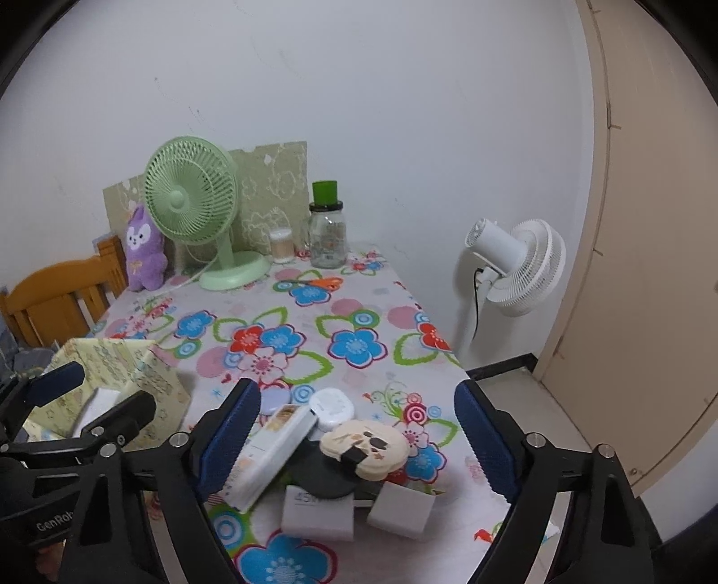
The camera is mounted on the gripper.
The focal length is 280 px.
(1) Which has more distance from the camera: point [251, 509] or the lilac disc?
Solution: the lilac disc
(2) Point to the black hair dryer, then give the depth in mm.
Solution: not found
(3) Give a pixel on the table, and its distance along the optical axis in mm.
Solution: [359, 287], 526 mm
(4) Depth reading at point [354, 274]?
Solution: 574 mm
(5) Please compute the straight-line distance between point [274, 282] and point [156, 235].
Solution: 341 mm
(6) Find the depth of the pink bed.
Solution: pink bed not found
